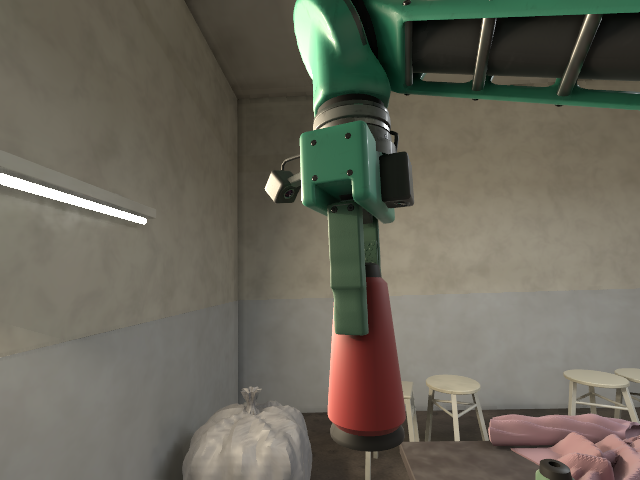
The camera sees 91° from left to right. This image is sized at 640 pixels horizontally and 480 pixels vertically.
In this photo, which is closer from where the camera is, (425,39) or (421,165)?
(425,39)

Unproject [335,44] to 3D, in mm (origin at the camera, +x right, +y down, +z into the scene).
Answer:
(12, -145, 236)

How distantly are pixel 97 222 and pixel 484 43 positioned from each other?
4.121 ft

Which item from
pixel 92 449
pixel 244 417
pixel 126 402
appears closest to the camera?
pixel 92 449

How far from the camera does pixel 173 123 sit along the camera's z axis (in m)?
1.669

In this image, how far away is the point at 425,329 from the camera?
8.441ft

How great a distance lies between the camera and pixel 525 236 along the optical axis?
8.632 feet

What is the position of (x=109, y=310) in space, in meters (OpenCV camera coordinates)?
(-0.759, 0.254, 1.143)

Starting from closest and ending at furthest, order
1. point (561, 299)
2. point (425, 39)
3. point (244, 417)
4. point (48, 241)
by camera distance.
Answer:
point (425, 39), point (48, 241), point (244, 417), point (561, 299)

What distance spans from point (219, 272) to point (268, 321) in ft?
2.115

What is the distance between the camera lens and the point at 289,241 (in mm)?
2707

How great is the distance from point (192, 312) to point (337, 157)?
1.819 meters

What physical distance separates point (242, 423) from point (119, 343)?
0.614 m

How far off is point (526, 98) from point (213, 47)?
8.343 ft

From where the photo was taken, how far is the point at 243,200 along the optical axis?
2767 millimetres

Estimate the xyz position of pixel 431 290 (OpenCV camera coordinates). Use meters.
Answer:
(0.918, 0.416, 2.611)

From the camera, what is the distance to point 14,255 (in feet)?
2.654

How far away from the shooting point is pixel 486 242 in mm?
2638

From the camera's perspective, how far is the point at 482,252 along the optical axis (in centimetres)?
263.0

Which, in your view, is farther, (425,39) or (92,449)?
(92,449)

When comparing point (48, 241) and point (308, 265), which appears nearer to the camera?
point (48, 241)

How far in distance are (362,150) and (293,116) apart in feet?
9.354

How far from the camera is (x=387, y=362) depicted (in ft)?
0.726
